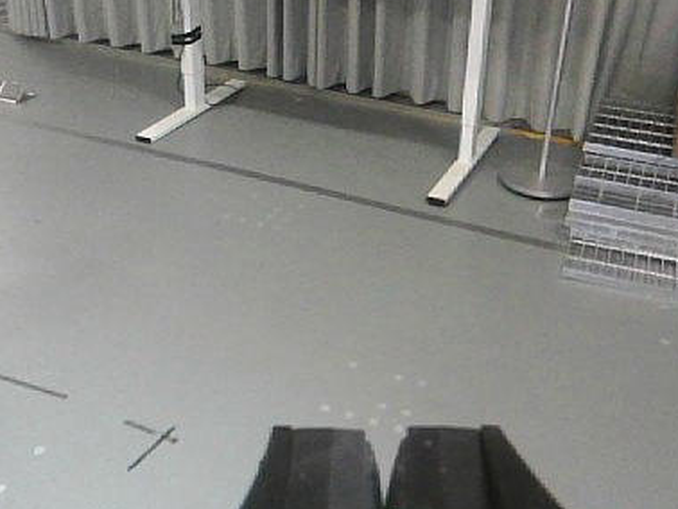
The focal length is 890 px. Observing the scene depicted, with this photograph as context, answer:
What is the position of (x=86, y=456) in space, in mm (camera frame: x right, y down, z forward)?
(-463, 372, 1665)

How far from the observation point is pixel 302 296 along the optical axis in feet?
7.097

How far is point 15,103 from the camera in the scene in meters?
3.227

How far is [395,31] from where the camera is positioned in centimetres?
319.6

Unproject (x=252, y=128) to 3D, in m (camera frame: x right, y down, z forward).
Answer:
(-0.303, -0.442, 3.114)

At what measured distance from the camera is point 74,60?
12.067 ft

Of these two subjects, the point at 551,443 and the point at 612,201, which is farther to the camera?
the point at 612,201

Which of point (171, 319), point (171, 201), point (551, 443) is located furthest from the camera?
point (171, 201)

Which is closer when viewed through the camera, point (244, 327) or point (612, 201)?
point (244, 327)

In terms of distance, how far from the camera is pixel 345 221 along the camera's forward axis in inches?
99.40

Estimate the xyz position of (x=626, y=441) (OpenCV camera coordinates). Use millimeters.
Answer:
(569, 372, 1732)

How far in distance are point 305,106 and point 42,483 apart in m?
1.988

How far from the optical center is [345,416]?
5.782ft

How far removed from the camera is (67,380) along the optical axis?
1.859m

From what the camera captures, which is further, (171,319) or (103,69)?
(103,69)

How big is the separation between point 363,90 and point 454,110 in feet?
1.230

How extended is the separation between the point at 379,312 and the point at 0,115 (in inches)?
67.83

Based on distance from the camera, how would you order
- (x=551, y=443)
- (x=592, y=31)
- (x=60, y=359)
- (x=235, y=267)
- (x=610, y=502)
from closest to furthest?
1. (x=610, y=502)
2. (x=551, y=443)
3. (x=60, y=359)
4. (x=235, y=267)
5. (x=592, y=31)

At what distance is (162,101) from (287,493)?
3.323 metres

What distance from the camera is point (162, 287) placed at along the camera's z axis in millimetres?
2186

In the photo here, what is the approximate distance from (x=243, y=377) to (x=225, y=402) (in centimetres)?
9.1

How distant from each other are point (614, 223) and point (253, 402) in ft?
3.695

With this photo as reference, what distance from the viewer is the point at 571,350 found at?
6.560 feet
